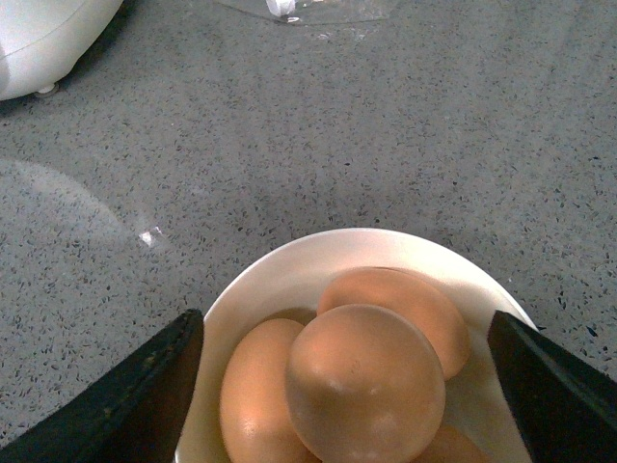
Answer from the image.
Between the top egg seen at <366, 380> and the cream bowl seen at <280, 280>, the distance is 65 millimeters.
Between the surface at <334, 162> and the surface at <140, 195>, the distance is 115 millimeters.
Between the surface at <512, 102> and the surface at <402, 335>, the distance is 210 millimeters.
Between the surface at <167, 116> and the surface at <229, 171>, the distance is 73 millimeters.
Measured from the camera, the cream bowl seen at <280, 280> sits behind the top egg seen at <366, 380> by 59 millimeters.
